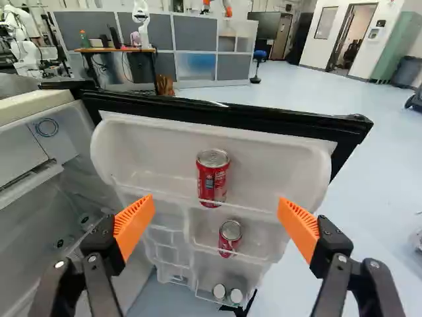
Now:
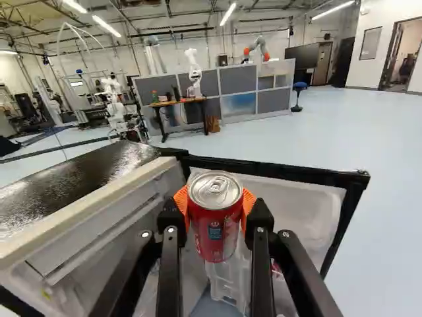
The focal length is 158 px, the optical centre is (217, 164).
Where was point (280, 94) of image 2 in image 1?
[241, 61]
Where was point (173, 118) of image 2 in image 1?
[112, 72]
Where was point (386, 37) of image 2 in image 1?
[340, 18]
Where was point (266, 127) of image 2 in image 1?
[224, 96]
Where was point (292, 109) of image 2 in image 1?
[251, 80]
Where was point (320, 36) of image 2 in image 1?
[282, 6]
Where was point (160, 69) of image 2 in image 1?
[93, 4]
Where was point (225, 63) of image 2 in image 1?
[180, 10]
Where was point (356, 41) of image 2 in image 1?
[314, 18]
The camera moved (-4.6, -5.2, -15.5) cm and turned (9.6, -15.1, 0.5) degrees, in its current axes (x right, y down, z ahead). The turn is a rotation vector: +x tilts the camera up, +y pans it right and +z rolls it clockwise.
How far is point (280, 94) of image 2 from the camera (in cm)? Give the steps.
Same point in image 1: (241, 61)
Lens distortion: small
Without the rotation = (241, 61) rotated by (-9.6, 15.1, -0.5) degrees = (281, 89)
Shift in y = 89 − 94 = -5 px, too small to triangulate
Estimated depth ≈ 381.7 cm
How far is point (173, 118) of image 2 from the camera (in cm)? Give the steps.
Same point in image 1: (112, 72)
Lens distortion: small
Without the rotation = (112, 72) rotated by (-9.6, 15.1, -0.5) degrees = (169, 113)
Shift in y = 113 − 118 = -5 px, too small to triangulate
Estimated depth ≈ 359.6 cm
